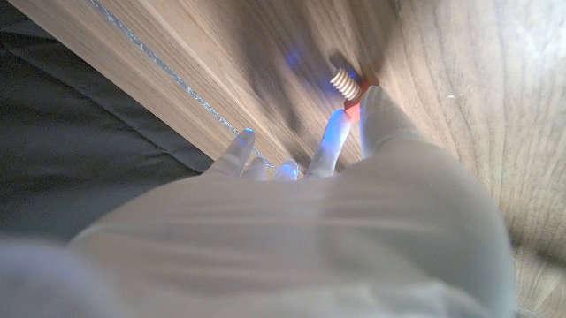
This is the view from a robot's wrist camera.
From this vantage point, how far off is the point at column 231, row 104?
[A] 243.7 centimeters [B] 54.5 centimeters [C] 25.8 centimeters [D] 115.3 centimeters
[C]
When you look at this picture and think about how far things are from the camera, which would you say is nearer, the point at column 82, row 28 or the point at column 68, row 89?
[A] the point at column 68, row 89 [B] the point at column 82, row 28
[B]
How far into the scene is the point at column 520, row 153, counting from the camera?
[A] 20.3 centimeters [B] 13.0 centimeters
[B]
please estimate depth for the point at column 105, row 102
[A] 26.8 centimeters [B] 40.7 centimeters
[B]
